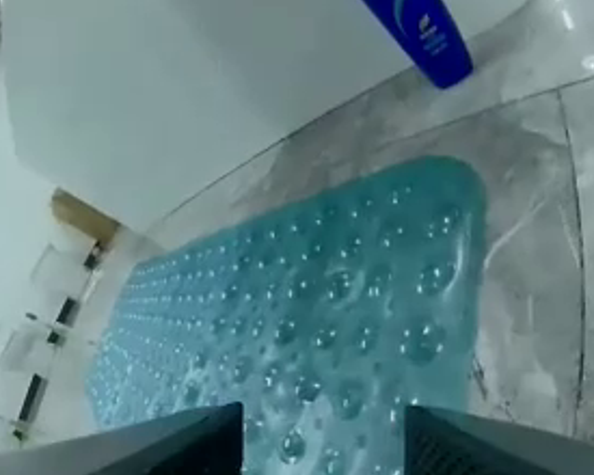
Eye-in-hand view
- What is the Euclidean distance between the point at column 582, row 249 and the point at column 500, row 178, in cm? Leave out the unit.
= 7.4
- What is the Euclidean distance between the point at column 225, row 29 and the point at column 55, row 296, in cm? Leave out the unit.
= 365.8
- What is the Euclidean distance between the point at column 579, row 264 and the point at column 160, row 378, in cm? Leave out the unit.
= 45.6
- whether the point at column 55, row 296 is farther from the viewer than the point at column 504, row 210
= Yes
- Which has the larger depth value, the point at column 225, row 29 or the point at column 579, row 264?
= point at column 225, row 29
- How much distance separates the camera from the point at column 582, row 249, in cm? Leave out the unit.
= 12.5
- Is it more than 8 centimetres from the camera to the point at column 500, row 178?
= Yes
- What's the depth to the point at column 160, row 378, in cm? Leave out the unit.
= 40.0
